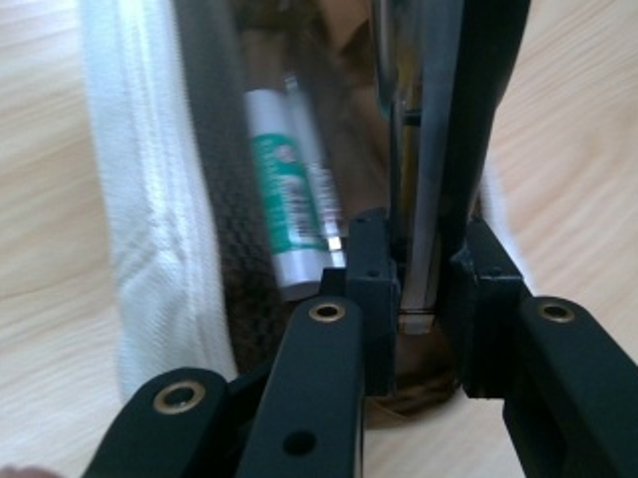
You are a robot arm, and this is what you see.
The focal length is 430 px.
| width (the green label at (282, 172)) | 20 millimeters |
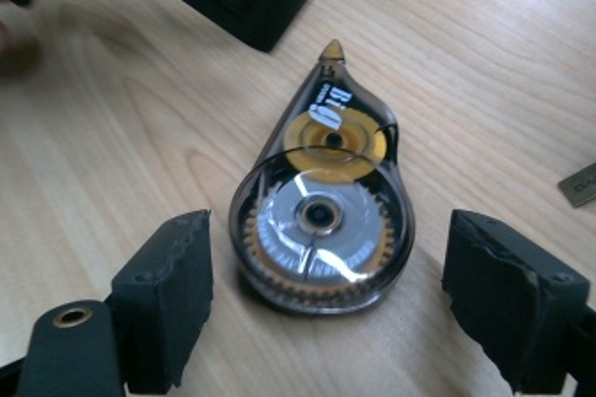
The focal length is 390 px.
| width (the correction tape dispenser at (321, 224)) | 49 millimeters |
